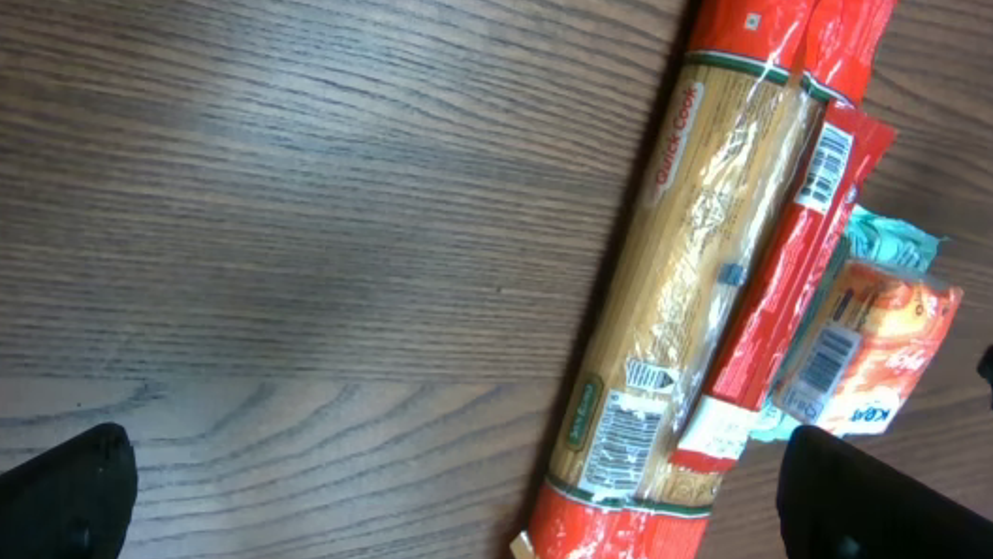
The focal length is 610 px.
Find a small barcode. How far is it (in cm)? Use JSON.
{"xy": [832, 149], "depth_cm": 23.5}
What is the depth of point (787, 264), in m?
0.240
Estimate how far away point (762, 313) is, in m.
0.242
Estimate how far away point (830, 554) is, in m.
0.082
